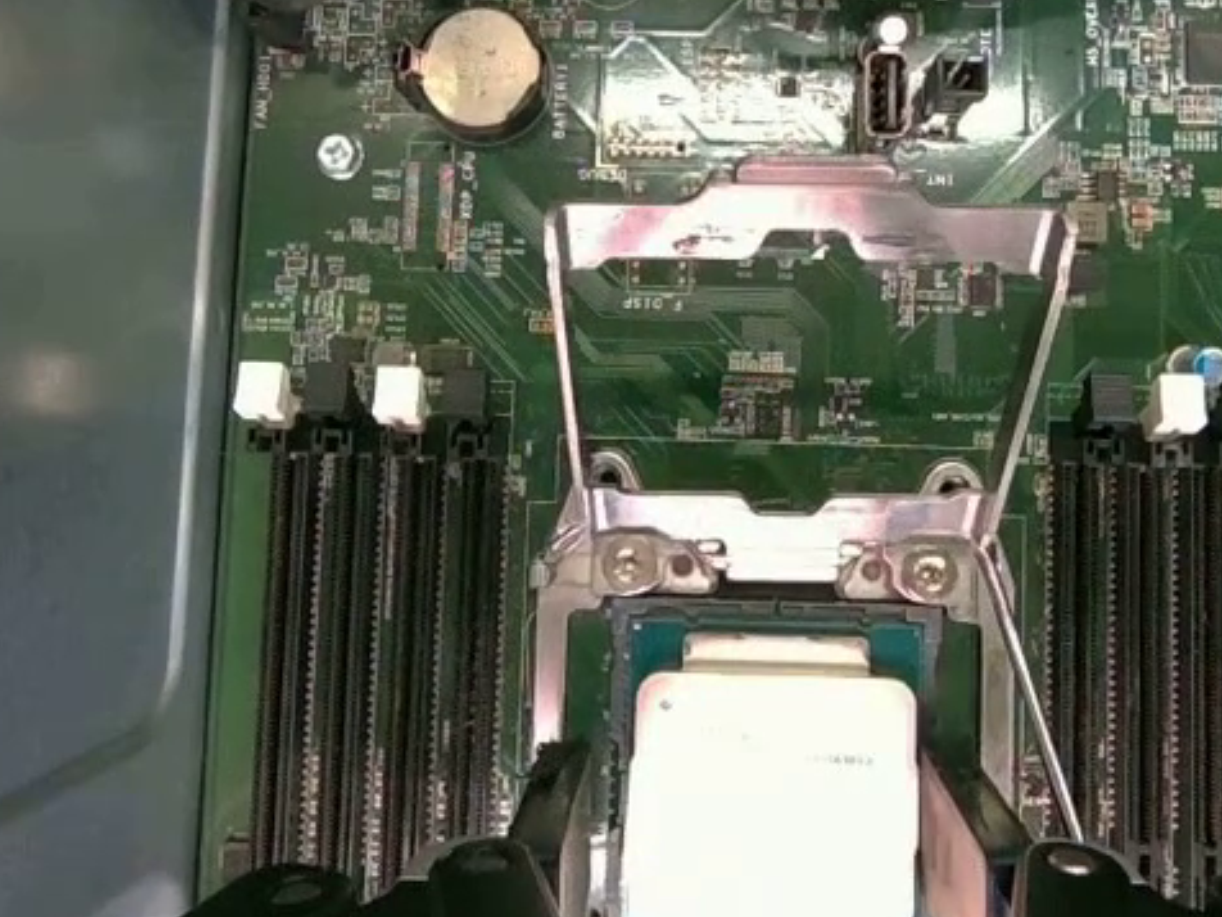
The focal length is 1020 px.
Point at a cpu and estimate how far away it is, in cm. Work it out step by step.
Position in the image: (766, 789)
Edge pixels: (625, 794), (917, 794)
Span in the image = 917 - 625 = 292 px
Actual span ≈ 4.4 cm
Distance from the camera = focal length × actual span / span in the image = 1020 × 4.4 / 292 = 15.4 cm
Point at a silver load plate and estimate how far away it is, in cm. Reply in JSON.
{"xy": [804, 211], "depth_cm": 16.4}
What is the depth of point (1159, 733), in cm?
15.8
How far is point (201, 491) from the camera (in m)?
0.160
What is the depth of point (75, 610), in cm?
13.2
